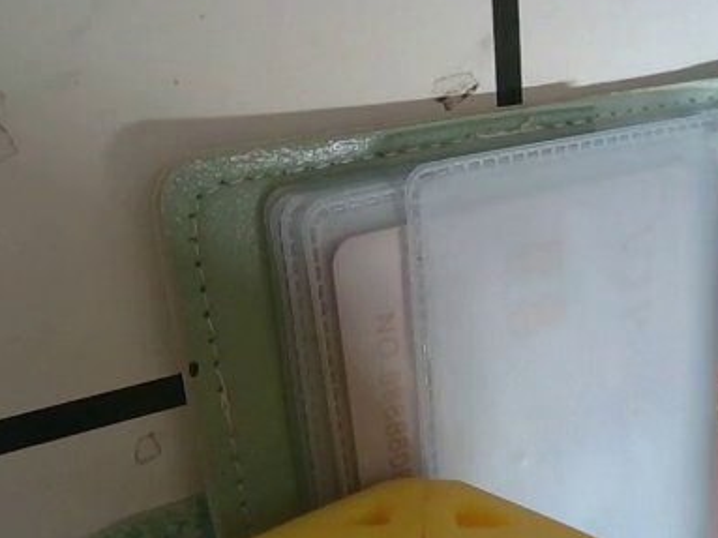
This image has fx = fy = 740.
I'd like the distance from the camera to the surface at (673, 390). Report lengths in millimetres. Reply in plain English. The surface at (673, 390) is at a depth of 109 millimetres.
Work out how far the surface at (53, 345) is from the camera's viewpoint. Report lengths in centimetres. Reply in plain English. The surface at (53, 345) appears at a camera distance of 8.1 centimetres.
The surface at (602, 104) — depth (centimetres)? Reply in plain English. Measured from the camera, the surface at (602, 104) is 9.9 centimetres away.
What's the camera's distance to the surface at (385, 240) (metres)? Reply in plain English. The z-distance from the camera to the surface at (385, 240) is 0.086 metres.
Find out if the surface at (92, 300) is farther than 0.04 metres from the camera Yes
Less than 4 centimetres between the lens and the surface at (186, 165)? No
